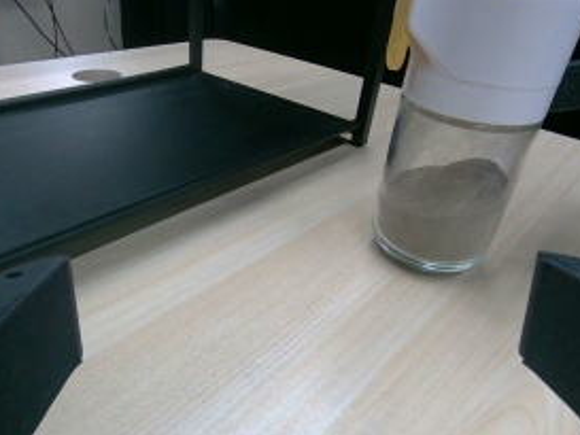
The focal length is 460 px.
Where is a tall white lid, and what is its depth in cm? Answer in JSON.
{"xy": [493, 26], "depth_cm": 15.2}
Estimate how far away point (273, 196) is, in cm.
28.3
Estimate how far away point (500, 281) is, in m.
0.229
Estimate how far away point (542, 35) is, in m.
0.151
